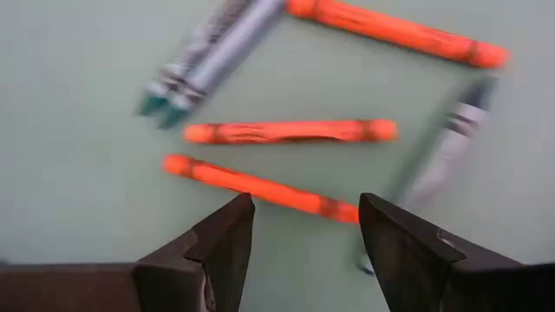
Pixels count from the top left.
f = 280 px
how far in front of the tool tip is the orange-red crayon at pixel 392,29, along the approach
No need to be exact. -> 22 mm
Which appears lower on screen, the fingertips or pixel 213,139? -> the fingertips
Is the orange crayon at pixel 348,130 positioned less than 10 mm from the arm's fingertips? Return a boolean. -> false
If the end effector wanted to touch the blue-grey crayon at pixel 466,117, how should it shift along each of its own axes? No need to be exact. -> right 69 mm / up 31 mm / forward 21 mm
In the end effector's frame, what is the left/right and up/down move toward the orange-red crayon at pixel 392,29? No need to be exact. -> right 33 mm / up 65 mm
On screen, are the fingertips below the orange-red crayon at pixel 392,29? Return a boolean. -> true
